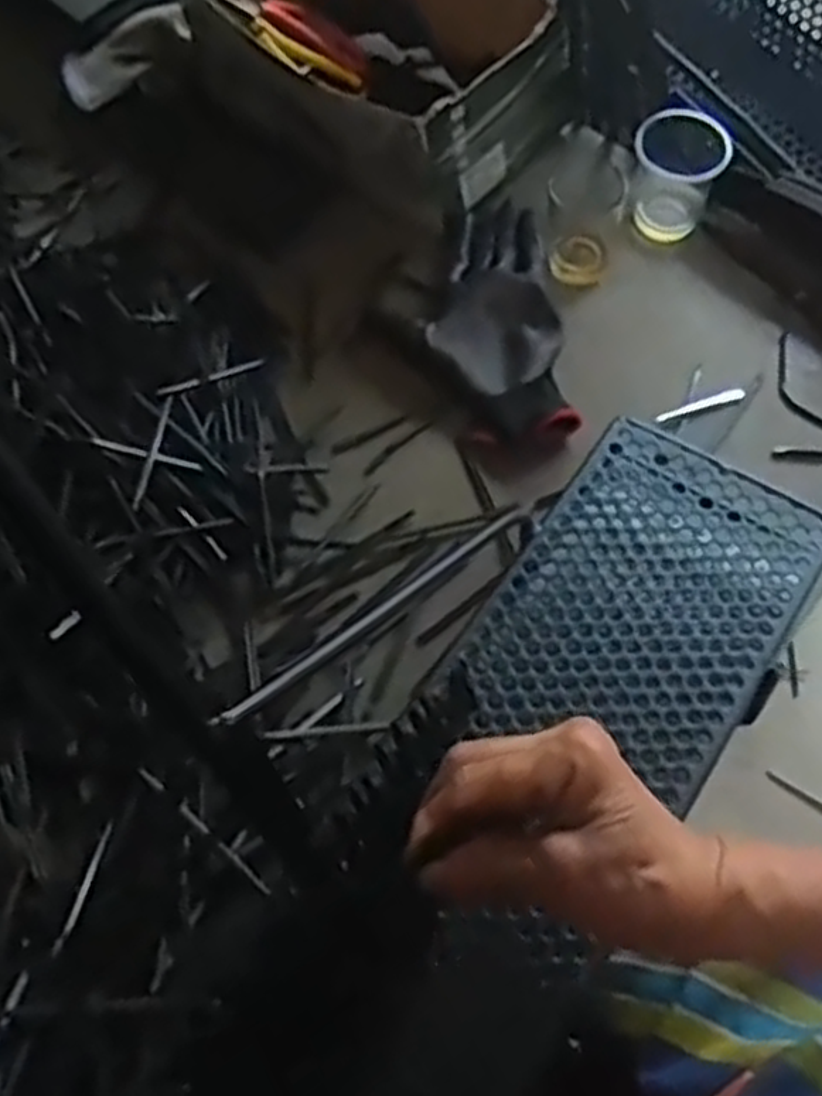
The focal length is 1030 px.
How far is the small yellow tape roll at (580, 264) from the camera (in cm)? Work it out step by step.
Edge pixels: (547, 260), (606, 260)
True size: about 4.4 cm
Size in the image = 606 - 547 = 59 px
Distance = focal length * true size / size in the image = 1030 * 4.4 / 59 = 76.8 cm
